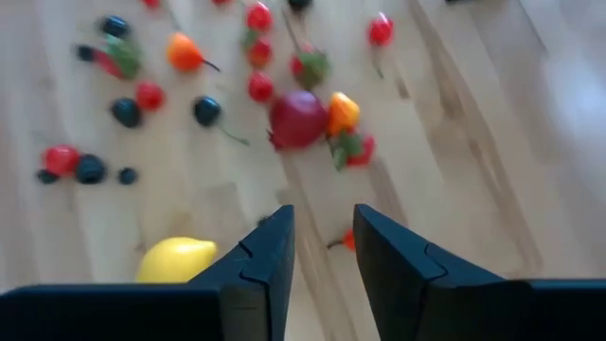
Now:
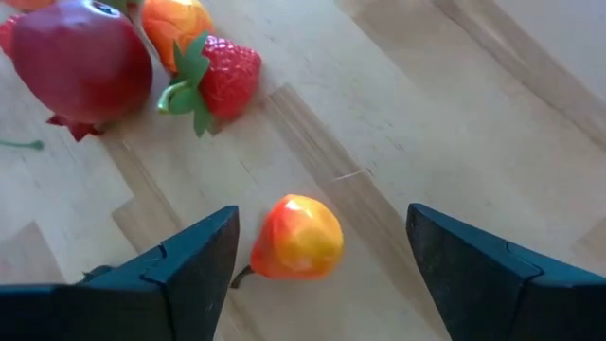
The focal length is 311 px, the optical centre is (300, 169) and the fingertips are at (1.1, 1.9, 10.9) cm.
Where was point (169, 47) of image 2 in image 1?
[337, 126]
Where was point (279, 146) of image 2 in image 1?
[368, 188]
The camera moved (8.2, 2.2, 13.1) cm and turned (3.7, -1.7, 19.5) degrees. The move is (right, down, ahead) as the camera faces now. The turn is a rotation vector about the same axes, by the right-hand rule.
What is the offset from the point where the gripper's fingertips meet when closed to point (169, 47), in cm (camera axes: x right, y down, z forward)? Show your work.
Match in image 1: (337, 126)
Lens distortion: small
Corrected for the turn = (337, 126) rotated by (-3.7, 1.7, -19.5) degrees = (333, 134)
Disparity in x = 333 - 169 = 164 px
Pixels from centre = 333 - 300 = 33 px
Depth = (focal length * move right - pixels from centre * move ahead) / disparity = (311 * 8.2 - 33 * 13.1) / 164 = (2550.2 - 432.3) / 164 = 2117.9 / 164 = 12.9 cm
Right of the camera = (x - centre x) * depth / focal length = (169 - 300) * 12.9 / 311 = -5.4 cm
Down from the camera = (y - centre y) * depth / focal length = (47 - 169) * 12.9 / 311 = -5.1 cm
From the fingertips = (right, down, depth) - fingertips = (-5.4, -5.1, 12.9) - (1.1, 1.9, 10.9) = (-6.5, -7.0, 2.0) cm
Is that point where the fingertips would close? no
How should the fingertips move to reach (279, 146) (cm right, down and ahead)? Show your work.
Match in image 1: (368, 188)
Lens distortion: small
Corrected for the turn = (368, 188) rotated by (-3.7, 1.7, -19.5) degrees = (384, 182)
Disparity in x = 384 - 279 = 105 px
Pixels from centre = 384 - 300 = 84 px
Depth = (focal length * move right - pixels from centre * move ahead) / disparity = (311 * 8.2 - 84 * 13.1) / 105 = (2550.2 - 1100.4) / 105 = 1449.8 / 105 = 13.8 cm
Right of the camera = (x - centre x) * depth / focal length = (279 - 300) * 13.8 / 311 = -0.9 cm
Down from the camera = (y - centre y) * depth / focal length = (146 - 169) * 13.8 / 311 = -1.0 cm
From the fingertips = (right, down, depth) - fingertips = (-0.9, -1.0, 13.8) - (1.1, 1.9, 10.9) = (-2.0, -2.9, 2.9) cm
Is that point where the fingertips would close? no
